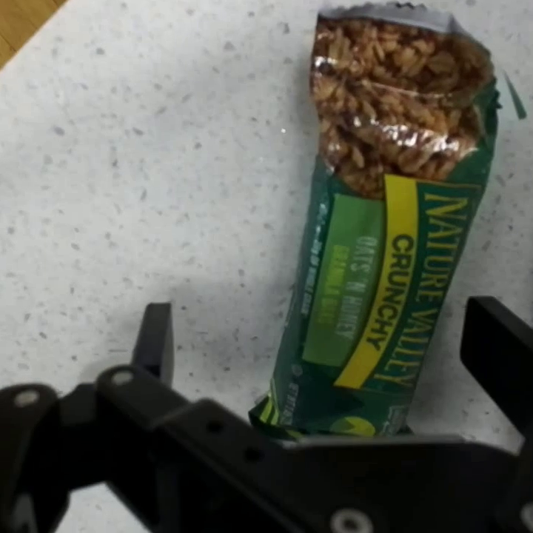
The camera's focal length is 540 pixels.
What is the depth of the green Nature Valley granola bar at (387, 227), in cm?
14.0
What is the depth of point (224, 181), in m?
0.163
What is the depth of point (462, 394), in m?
0.186
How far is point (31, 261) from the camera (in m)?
0.180
